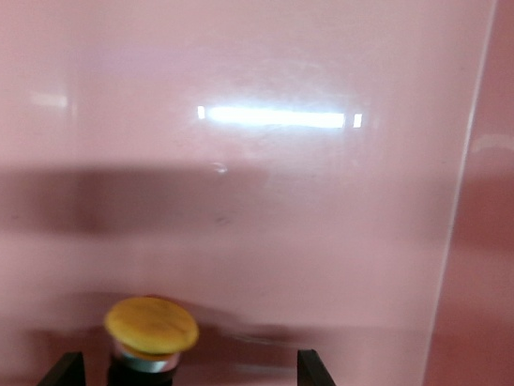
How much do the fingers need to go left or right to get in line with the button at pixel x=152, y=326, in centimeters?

1.5 centimeters left

